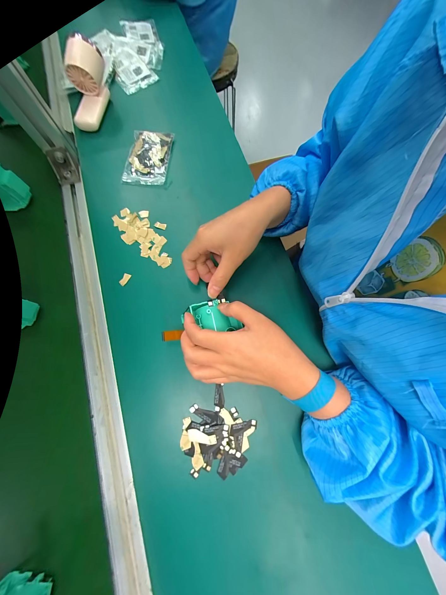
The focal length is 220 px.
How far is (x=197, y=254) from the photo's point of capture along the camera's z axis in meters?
0.290

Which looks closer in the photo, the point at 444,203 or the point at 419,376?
the point at 444,203

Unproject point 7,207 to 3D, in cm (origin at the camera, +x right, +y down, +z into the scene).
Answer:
(-36.1, -15.1, 36.7)

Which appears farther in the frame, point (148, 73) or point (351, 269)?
point (148, 73)

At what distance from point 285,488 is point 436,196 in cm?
34.4

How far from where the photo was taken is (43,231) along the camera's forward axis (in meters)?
0.446

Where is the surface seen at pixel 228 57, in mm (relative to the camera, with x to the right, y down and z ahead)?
(20, -849, 777)

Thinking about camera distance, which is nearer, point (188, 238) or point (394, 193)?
point (394, 193)

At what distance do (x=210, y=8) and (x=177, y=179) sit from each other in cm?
57.0

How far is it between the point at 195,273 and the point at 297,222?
0.531 feet

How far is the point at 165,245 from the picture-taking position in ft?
1.180

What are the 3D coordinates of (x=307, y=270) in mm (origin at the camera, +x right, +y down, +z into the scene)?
(108, -34, 280)

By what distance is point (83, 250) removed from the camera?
357 millimetres

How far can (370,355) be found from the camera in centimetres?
21.5

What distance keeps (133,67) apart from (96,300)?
1.586ft

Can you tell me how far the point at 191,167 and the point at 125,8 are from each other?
1.409 feet

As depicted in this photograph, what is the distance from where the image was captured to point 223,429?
0.927 feet

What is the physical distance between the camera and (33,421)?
0.315 meters

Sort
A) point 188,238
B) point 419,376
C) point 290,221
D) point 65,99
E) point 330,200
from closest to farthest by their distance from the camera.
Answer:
point 419,376, point 330,200, point 290,221, point 188,238, point 65,99

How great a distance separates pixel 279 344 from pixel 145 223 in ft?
0.951

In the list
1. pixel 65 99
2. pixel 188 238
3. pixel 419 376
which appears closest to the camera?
pixel 419 376

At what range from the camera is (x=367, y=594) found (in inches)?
9.68

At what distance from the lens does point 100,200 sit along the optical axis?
38.5cm
